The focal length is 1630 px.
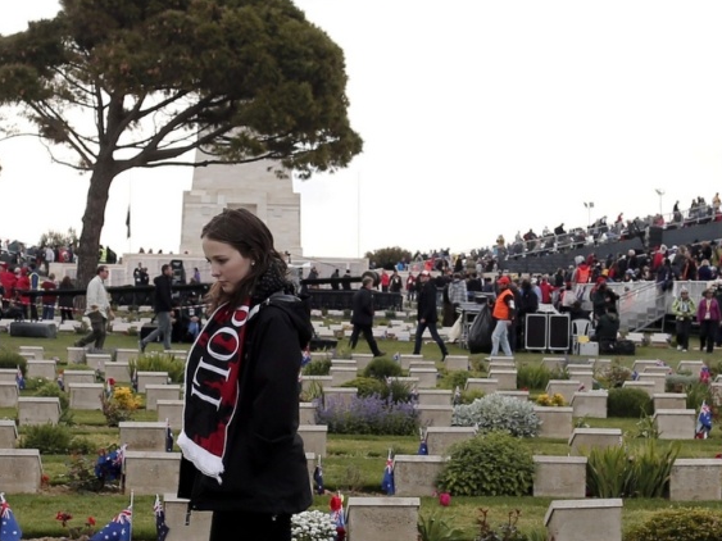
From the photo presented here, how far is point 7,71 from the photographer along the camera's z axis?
40.8 meters

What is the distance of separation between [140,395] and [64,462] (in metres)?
5.31

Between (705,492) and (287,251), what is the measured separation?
155ft

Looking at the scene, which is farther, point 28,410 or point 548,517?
point 28,410

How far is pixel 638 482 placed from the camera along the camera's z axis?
11643mm

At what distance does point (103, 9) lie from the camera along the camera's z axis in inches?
1638

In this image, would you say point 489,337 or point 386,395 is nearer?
point 386,395

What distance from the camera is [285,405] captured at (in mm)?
5520

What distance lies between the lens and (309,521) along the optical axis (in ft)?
30.7

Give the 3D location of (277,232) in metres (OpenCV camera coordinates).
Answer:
(-3.18, -1.44, 62.13)

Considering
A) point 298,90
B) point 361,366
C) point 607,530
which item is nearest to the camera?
point 607,530

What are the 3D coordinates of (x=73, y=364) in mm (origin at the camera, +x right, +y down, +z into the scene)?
(-4011, 1316, 22613)

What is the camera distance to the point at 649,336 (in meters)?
34.8

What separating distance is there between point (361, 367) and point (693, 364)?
5373 mm

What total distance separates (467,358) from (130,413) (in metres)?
9.32

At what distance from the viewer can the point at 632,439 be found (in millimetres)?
14268

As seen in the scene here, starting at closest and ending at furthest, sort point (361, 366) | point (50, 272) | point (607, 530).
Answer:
point (607, 530), point (361, 366), point (50, 272)

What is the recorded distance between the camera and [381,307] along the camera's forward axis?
1858 inches

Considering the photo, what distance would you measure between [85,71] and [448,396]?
26795 mm

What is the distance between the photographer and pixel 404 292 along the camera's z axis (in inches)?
2025

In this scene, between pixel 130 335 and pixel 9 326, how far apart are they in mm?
2657

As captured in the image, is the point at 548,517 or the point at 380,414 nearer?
the point at 548,517

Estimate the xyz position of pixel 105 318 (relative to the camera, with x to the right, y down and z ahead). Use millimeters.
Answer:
(-4143, 780, 26322)
